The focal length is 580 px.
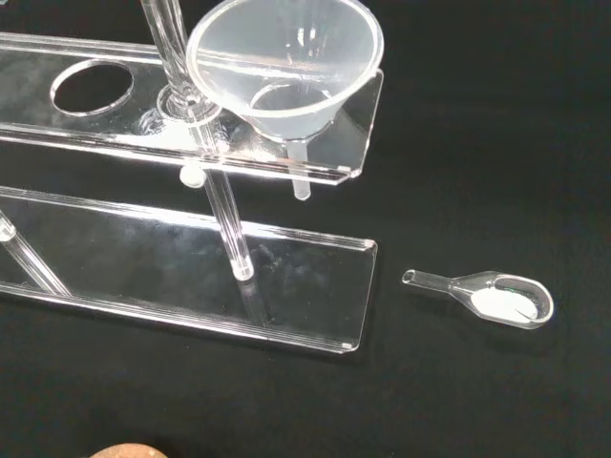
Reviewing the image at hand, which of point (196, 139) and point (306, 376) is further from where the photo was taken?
point (306, 376)

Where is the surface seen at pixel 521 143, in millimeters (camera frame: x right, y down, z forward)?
(188, -77, 519)

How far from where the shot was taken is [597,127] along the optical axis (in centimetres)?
52.4

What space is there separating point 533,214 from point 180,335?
0.294 metres

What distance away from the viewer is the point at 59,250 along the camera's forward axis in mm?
483

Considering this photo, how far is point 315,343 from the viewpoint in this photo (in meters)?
0.421

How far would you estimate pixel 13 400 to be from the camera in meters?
0.413

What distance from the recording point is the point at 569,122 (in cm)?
52.9

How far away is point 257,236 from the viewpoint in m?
0.478

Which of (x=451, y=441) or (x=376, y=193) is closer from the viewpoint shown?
(x=451, y=441)

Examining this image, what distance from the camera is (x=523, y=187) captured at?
49.0 centimetres

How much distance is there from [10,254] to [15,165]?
10.1 centimetres

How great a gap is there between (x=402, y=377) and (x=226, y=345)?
0.418 feet

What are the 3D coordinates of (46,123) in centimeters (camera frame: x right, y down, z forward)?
(-13.6, -5.6, 30.6)

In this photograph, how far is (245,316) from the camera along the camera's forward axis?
43.7 centimetres

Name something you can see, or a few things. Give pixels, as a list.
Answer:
- glass spoon (491,298)

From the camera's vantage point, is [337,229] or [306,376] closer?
[306,376]

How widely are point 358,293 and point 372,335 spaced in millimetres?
35
